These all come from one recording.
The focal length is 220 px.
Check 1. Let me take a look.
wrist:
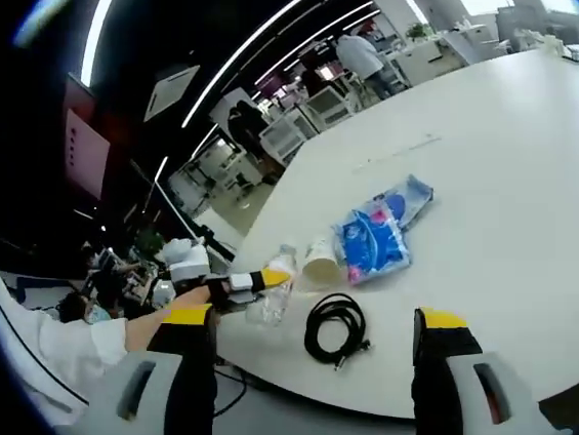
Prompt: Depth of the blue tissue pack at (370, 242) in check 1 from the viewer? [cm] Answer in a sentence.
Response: The camera sees the blue tissue pack at (370, 242) in check 1 at a depth of 33.0 cm.

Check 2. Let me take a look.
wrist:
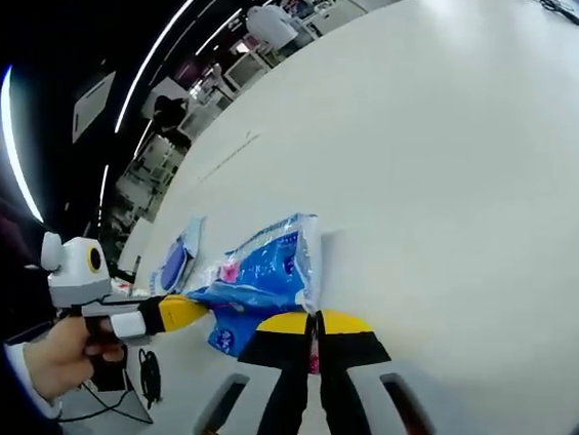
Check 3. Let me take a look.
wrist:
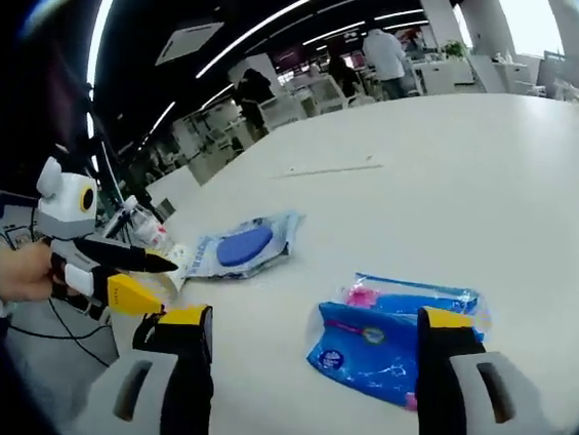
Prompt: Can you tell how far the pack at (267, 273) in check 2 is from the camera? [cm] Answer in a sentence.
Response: The z-distance from the camera to the pack at (267, 273) in check 2 is 14.1 cm.

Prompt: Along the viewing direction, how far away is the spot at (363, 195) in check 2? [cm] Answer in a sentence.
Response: The spot at (363, 195) in check 2 has a depth from the camera of 15.4 cm.

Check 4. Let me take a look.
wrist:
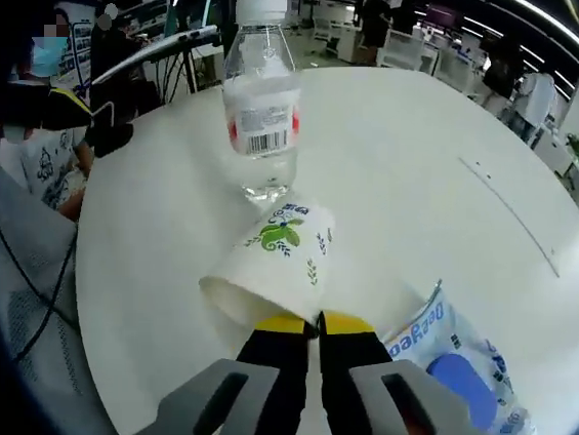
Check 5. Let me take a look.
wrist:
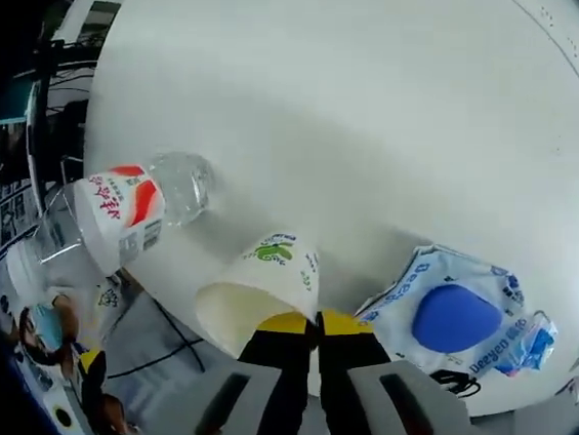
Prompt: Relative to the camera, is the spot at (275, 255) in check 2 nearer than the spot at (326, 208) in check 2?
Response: yes

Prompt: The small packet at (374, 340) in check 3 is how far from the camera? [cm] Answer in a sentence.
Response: The distance between the camera and the small packet at (374, 340) in check 3 comes out to 14.4 cm.

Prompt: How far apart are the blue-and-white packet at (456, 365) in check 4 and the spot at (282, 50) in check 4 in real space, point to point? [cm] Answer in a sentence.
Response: The actual distance between the blue-and-white packet at (456, 365) in check 4 and the spot at (282, 50) in check 4 is close to 25.9 cm.

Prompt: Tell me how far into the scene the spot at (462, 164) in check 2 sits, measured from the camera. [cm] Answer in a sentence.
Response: The spot at (462, 164) in check 2 is at a depth of 10.6 cm.

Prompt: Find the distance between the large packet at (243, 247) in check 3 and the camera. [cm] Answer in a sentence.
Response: The camera depth at the large packet at (243, 247) in check 3 is 33.7 cm.

